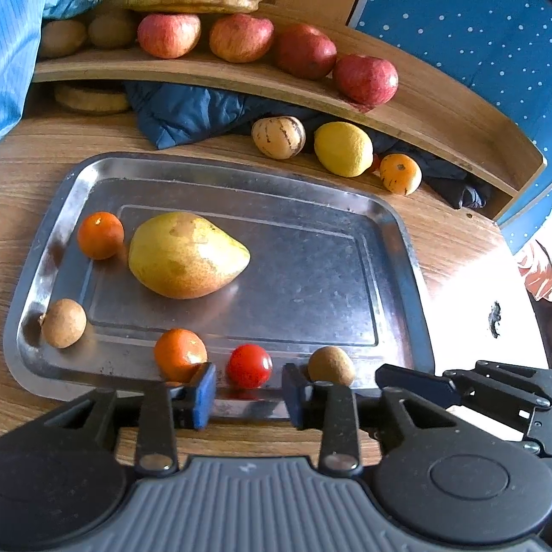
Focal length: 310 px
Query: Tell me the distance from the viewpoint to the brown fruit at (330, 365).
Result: The depth is 17 centimeters.
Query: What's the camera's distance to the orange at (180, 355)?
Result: I'd estimate 16 centimeters.
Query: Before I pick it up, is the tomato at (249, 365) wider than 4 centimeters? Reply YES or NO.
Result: NO
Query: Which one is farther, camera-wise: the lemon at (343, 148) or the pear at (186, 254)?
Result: The more distant is the lemon.
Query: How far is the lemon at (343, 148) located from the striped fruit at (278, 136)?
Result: About 6 centimeters.
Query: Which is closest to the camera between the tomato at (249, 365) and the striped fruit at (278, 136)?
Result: The tomato is the nearer one.
